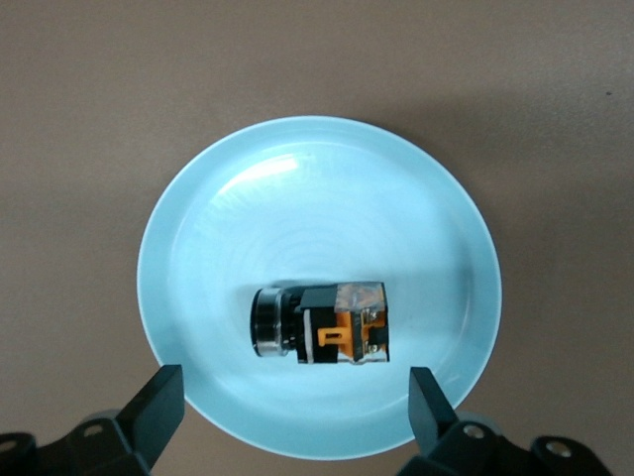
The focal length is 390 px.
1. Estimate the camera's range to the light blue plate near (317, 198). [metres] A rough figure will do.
About 0.20 m.
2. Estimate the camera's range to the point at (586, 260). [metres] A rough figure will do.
About 0.20 m.
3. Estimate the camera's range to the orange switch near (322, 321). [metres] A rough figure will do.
About 0.18 m.
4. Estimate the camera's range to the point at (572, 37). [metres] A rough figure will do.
About 0.17 m.
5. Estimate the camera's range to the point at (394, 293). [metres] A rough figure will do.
About 0.21 m.
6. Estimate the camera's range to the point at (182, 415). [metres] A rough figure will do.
About 0.15 m.
